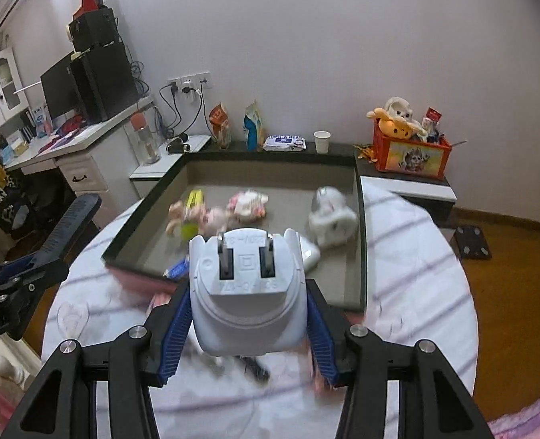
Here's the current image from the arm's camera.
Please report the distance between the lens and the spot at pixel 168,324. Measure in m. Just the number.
0.075
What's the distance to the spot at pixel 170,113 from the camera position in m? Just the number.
1.173
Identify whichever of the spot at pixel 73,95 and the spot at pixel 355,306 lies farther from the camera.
spot at pixel 73,95
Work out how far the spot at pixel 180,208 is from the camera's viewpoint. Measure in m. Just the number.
0.279
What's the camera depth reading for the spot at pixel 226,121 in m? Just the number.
1.122
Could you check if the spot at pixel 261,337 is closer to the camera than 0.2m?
Yep
